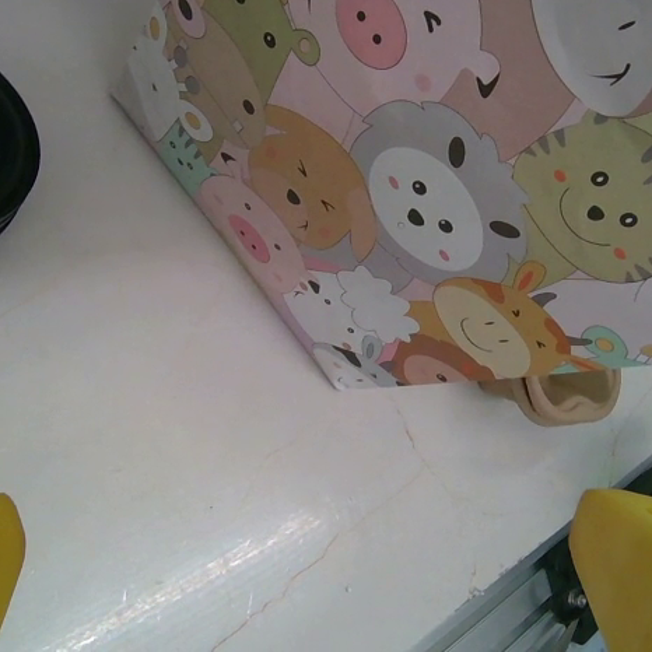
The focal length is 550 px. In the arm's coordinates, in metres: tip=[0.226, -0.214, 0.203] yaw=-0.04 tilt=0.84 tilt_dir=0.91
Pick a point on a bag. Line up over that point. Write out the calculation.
Bag: pixel (468, 164)
Going straight down, the gripper lands at: (74, 465)
Offset right in the picture ≈ 0.084 m
Offset up in the picture ≈ 0.098 m
Picture right, in the arm's axes = (cos(yaw), sin(yaw)) = (cos(-0.04), sin(-0.04)) = (0.999, -0.040)
Picture up, in the arm's axes = (-sin(yaw), cos(yaw)) = (0.040, 0.999)
Move = offset right × picture right + offset up × picture up = 0.084 × (0.999, -0.040) + 0.098 × (0.040, 0.999) = (0.088, 0.095) m
Goal = tip + move = (0.226, -0.214) + (0.088, 0.095) = (0.314, -0.119) m
Length of the move = √(0.088² + 0.095²) = 0.129 m
Lined up already (within 0.02 m)? 0.129 ≥ 0.02, so no
